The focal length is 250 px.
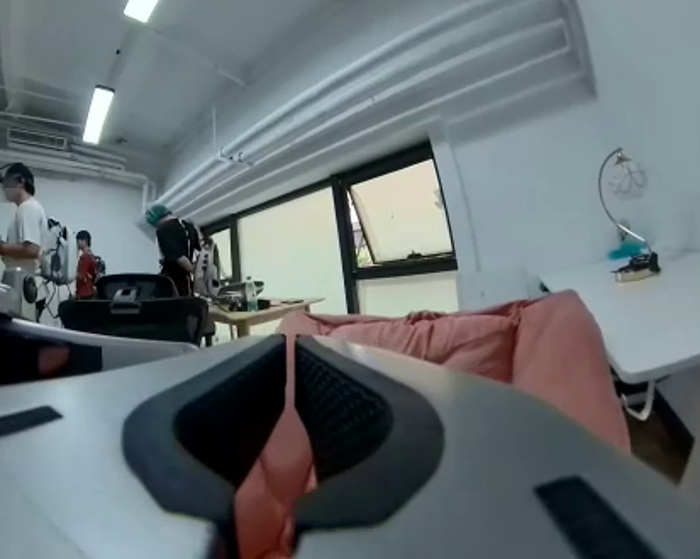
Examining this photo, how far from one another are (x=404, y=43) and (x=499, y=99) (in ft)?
2.207

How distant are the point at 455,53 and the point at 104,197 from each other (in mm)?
4782

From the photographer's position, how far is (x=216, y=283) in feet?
5.853

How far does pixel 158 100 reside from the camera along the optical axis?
2047mm

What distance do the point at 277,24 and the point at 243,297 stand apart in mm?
2493

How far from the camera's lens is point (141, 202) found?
3236 millimetres

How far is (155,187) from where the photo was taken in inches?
128.06

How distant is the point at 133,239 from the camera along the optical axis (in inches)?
124.77

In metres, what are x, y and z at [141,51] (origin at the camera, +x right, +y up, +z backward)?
(-1.974, 2.138, -1.269)

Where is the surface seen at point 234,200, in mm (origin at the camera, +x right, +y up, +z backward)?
(-1298, 863, -2573)

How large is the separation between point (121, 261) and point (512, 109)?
4.935 metres

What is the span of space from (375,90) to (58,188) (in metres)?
4.480

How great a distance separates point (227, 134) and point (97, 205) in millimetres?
2643

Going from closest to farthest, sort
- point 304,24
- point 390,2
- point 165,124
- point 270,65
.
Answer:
point 390,2 → point 304,24 → point 270,65 → point 165,124

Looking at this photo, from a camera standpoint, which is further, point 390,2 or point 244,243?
point 244,243

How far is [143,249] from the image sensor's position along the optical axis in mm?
3324

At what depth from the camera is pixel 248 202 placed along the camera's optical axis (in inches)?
101.17

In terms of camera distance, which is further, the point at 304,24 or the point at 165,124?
the point at 165,124

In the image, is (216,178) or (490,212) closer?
(490,212)

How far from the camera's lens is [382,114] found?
154.2 cm

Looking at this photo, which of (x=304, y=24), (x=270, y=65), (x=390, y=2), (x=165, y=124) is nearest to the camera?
(x=390, y=2)

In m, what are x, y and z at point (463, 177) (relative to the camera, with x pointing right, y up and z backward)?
(0.687, 0.564, -1.394)

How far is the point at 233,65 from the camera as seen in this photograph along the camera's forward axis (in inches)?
73.56
